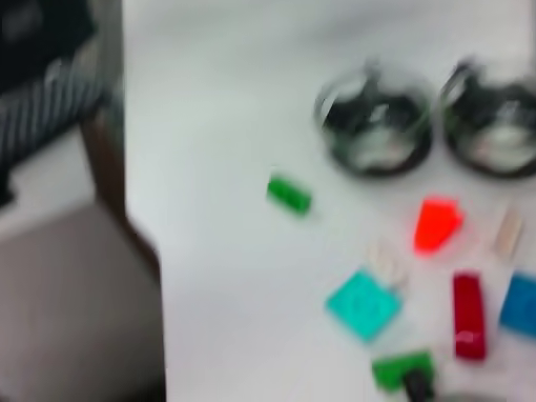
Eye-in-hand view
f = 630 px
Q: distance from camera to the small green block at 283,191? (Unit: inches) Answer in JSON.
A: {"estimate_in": 17.9}
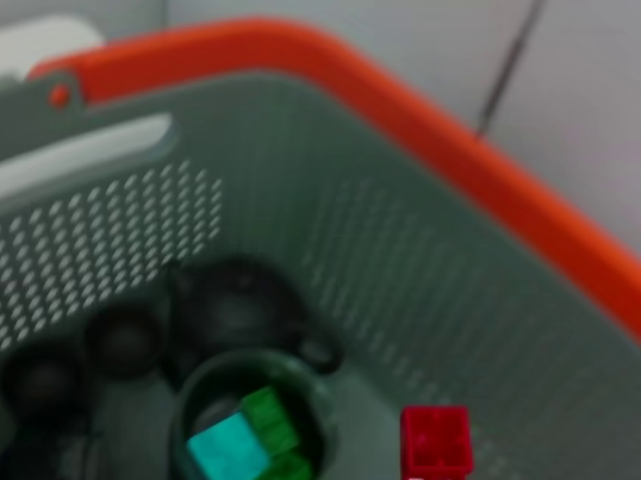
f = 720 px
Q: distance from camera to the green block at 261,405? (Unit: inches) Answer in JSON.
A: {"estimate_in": 14.1}
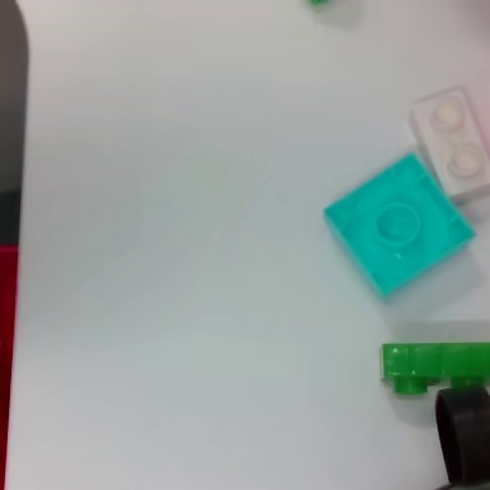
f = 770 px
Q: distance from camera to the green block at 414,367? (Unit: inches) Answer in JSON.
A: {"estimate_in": 8.5}
